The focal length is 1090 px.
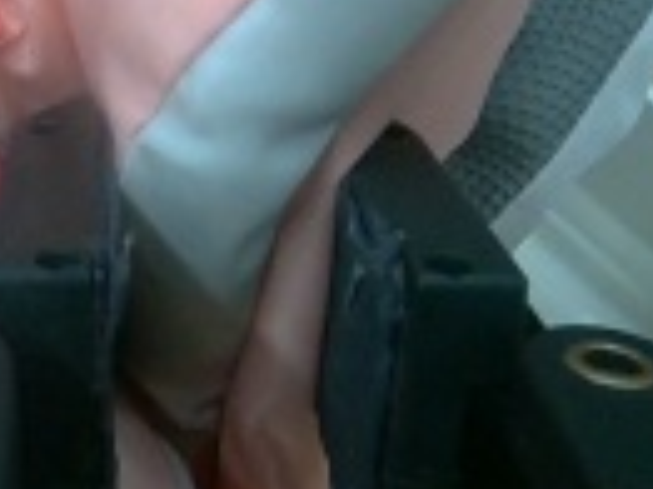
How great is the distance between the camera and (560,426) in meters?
0.07

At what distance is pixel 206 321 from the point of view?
0.10 meters

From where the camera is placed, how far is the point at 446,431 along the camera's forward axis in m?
0.08

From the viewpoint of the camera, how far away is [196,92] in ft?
0.27

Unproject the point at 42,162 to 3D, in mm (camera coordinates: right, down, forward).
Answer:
(-23, -6, 84)

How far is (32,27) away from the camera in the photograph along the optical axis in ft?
0.29

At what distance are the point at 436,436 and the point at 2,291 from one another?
0.03m

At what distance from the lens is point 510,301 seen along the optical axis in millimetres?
78

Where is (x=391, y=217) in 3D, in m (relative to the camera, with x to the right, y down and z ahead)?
(0.004, -0.002, 0.085)

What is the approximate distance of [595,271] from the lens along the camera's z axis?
0.33 metres

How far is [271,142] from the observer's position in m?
0.09

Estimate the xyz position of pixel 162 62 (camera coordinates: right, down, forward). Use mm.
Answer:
(-13, -14, 84)

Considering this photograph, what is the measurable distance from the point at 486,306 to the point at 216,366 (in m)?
0.03

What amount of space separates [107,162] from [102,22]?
1.2 centimetres

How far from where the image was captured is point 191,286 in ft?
0.31
